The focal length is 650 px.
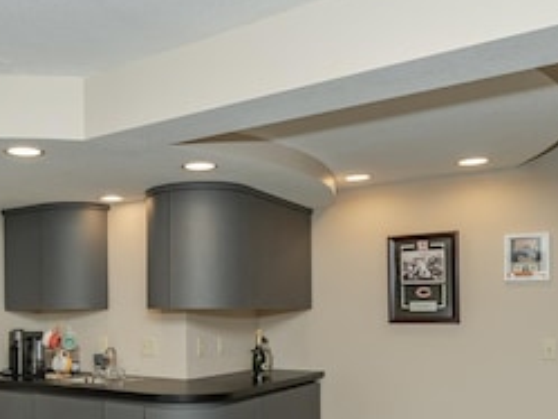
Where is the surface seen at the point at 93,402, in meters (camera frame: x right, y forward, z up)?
(-1.09, 3.61, -1.13)

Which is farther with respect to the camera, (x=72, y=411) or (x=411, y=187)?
(x=411, y=187)

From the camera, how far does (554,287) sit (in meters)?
4.18

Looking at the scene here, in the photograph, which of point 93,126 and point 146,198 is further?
point 146,198

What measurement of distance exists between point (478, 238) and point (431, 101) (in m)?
1.67

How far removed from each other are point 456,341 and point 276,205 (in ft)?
4.66

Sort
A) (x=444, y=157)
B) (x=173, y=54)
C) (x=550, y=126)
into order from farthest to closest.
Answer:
(x=444, y=157) → (x=550, y=126) → (x=173, y=54)

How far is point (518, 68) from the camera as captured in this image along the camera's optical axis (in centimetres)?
230

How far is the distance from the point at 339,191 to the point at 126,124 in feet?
7.93

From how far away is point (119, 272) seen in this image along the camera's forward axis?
14.6ft

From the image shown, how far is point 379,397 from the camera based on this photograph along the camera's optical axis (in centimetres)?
450

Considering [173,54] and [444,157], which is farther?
[444,157]

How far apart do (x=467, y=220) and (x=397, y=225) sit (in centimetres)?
42

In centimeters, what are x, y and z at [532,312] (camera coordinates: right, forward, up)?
(145, 421, -64)

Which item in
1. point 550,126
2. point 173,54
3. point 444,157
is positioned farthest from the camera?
point 444,157

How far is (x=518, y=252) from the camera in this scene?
14.1ft

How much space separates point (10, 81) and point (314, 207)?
8.37 ft

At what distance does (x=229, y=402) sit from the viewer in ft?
11.7

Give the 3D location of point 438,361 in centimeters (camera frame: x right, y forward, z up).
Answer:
(98, 437, -99)

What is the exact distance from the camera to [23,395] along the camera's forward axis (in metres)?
3.86

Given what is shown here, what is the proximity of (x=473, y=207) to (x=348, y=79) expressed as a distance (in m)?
2.47

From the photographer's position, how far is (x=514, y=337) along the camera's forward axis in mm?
4226

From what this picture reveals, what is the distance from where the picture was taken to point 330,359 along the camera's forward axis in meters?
4.68
